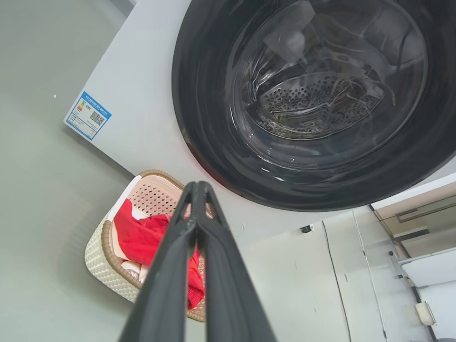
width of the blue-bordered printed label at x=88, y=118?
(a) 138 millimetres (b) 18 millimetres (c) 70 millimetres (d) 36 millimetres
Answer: c
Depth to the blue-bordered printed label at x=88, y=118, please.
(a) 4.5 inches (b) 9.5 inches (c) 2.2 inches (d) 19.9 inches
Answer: d
